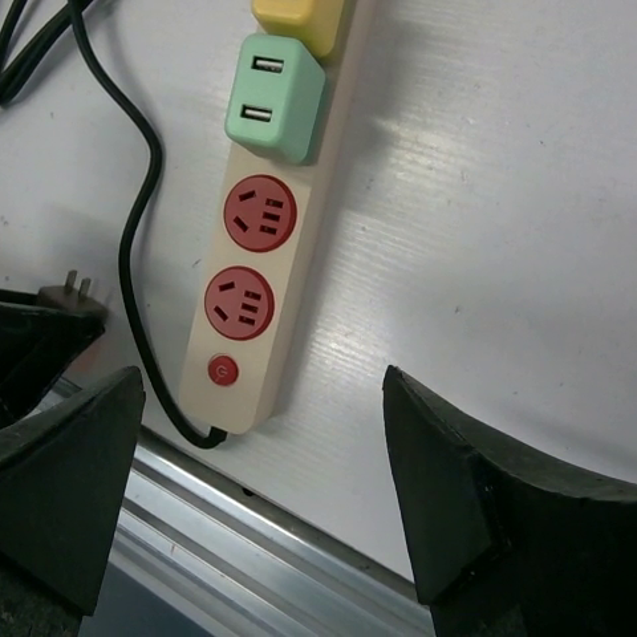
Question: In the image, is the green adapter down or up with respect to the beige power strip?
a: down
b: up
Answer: b

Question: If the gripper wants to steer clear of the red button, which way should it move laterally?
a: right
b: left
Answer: a

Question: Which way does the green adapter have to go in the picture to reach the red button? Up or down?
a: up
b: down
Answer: b

